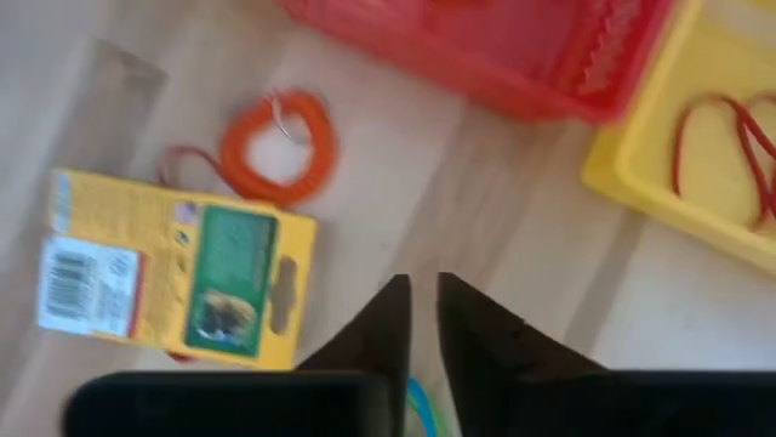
Operator: Report the vector from the camera to the yellow card packet as three numbers in m, with axes x right, y down, z forward.
Robot: -0.094, 0.019, 0.167
Operator: Assuming the axes x right, y down, z forward, what is the location of the orange coil in m relative to the camera?
Robot: -0.051, -0.035, 0.182
